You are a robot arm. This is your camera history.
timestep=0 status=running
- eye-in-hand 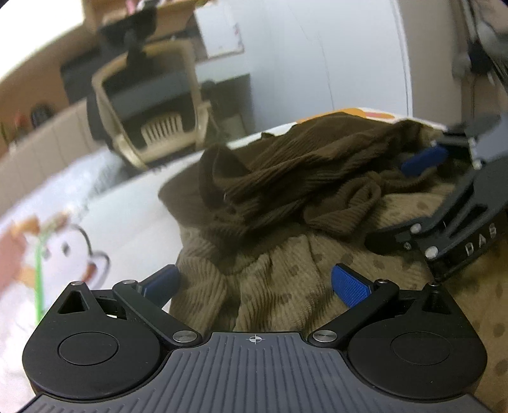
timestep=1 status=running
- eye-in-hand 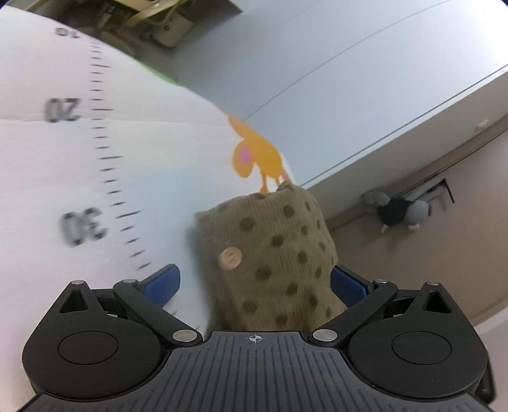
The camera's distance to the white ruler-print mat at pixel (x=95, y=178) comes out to 12.2 cm.
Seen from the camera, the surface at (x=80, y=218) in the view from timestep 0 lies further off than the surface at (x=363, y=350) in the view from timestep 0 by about 25.3 cm.
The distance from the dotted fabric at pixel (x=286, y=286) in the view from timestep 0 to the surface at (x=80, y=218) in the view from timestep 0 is 34.1 cm.
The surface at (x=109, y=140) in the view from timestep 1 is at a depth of 13.9 cm.
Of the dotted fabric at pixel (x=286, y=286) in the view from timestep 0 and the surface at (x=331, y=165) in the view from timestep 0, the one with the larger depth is the surface at (x=331, y=165) in the view from timestep 0.
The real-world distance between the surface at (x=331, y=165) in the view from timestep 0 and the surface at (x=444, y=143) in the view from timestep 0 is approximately 11.4 cm.
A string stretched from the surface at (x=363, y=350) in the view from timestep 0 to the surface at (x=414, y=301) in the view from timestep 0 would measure 3.5 cm.
